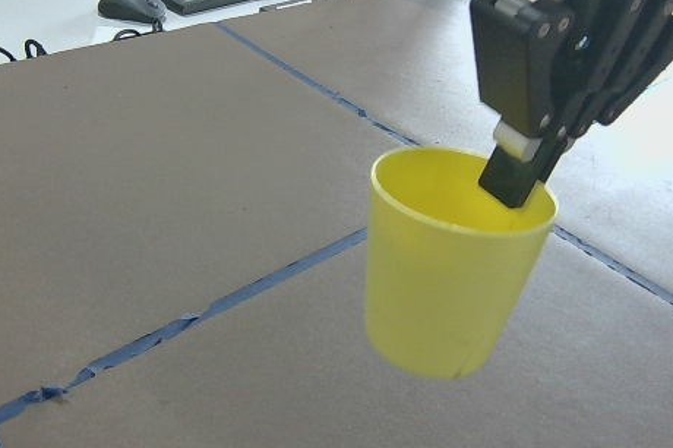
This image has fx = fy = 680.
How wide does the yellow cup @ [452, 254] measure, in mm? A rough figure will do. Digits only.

70

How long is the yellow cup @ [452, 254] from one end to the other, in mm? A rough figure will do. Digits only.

102

